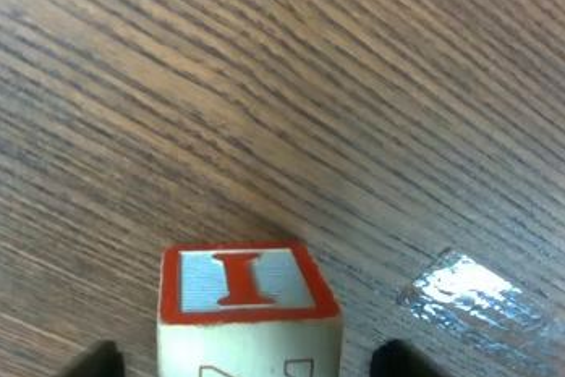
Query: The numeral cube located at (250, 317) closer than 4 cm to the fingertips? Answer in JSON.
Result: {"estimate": true}
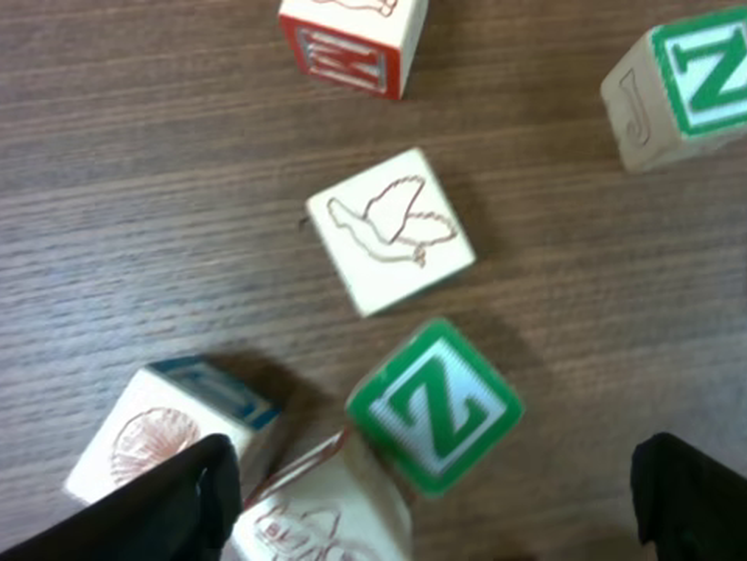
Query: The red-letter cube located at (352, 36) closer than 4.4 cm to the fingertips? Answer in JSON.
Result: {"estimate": false}
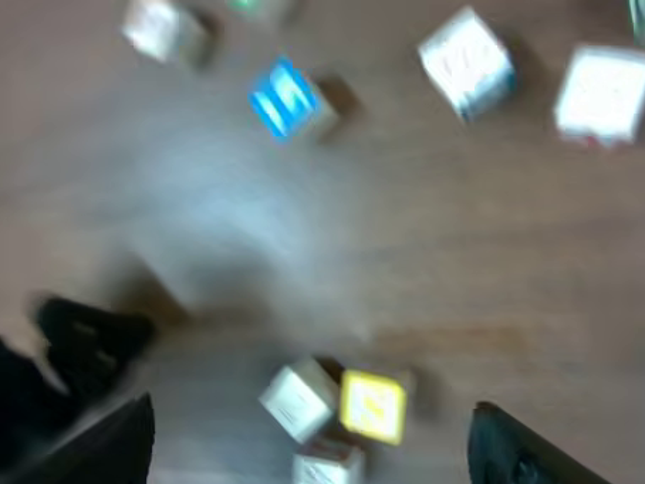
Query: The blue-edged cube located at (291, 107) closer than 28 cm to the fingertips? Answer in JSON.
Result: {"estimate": true}
